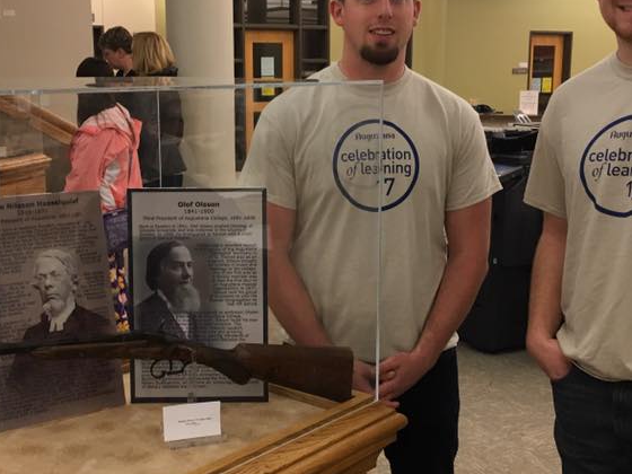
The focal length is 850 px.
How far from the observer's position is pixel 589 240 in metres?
1.54

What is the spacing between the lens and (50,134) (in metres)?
1.06

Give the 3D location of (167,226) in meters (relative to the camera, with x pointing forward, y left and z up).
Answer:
(1.14, 0.20, 0.01)

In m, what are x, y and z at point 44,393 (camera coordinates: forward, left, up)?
(1.12, 0.36, -0.21)

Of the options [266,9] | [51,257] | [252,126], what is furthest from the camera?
[266,9]

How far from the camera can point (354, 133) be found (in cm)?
150

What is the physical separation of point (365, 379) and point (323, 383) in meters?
0.23

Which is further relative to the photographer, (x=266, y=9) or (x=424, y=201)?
(x=266, y=9)

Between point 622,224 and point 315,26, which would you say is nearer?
point 622,224

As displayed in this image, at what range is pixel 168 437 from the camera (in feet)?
3.62

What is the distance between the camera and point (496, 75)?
14.1 metres

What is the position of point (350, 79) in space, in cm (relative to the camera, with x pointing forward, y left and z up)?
(164, -7, 30)

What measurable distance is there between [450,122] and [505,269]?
8.53ft

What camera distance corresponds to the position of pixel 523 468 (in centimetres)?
295

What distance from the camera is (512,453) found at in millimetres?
3076

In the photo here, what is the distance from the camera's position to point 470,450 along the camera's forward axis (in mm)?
3095

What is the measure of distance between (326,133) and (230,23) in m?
4.13

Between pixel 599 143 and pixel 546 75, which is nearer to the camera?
pixel 599 143

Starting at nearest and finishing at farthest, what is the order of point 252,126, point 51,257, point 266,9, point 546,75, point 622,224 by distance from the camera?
point 51,257
point 252,126
point 622,224
point 266,9
point 546,75

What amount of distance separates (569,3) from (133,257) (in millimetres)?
14849

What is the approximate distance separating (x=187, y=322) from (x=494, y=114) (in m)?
5.34

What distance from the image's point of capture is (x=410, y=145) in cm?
164

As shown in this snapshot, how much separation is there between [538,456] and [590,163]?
5.93ft
